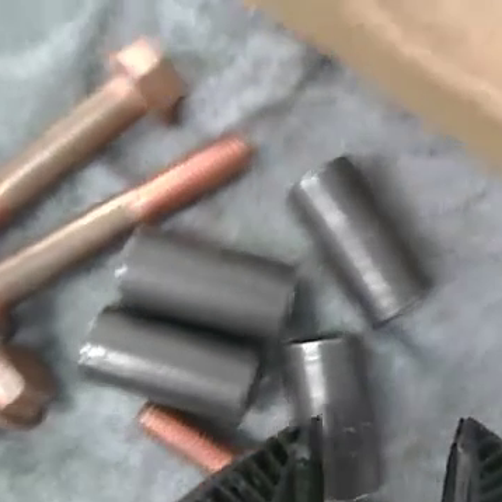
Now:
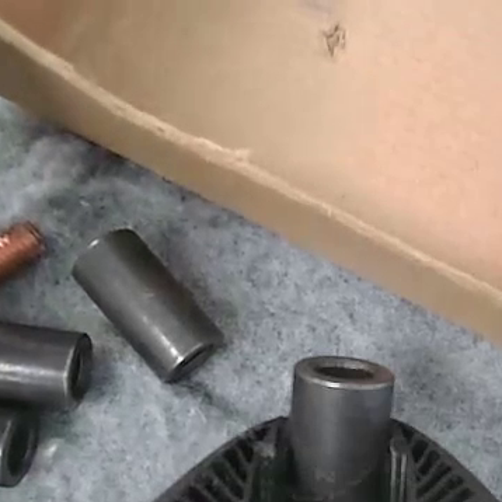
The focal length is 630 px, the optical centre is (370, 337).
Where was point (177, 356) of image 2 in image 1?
[389, 308]
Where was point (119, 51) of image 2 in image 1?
out of view
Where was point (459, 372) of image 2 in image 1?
out of view
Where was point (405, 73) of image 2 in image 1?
out of view
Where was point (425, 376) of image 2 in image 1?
out of view
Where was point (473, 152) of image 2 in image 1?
out of view
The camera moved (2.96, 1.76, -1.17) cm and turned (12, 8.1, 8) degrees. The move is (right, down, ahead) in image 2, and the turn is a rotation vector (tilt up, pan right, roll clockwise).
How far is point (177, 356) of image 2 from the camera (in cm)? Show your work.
In image 1: (389, 308)
Lens distortion: small
With the camera's turn undone = (389, 308) rotated by (-12, -8.1, -8) degrees = (304, 445)
Parallax in x = 304 - 177 = 127 px
Pixels from centre = 304 - 370 = -66 px
Depth = (focal length * move right - pixels from centre * move ahead) / parallax = (630 * 2.96 - (-66) * (-1.17)) / 127 = (1864.8 - 77.22) / 127 = 1787.58 / 127 = 14.1 cm
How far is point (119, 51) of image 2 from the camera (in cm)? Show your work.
In image 1: out of view, so can't triangulate
Depth ≈ 17.1 cm
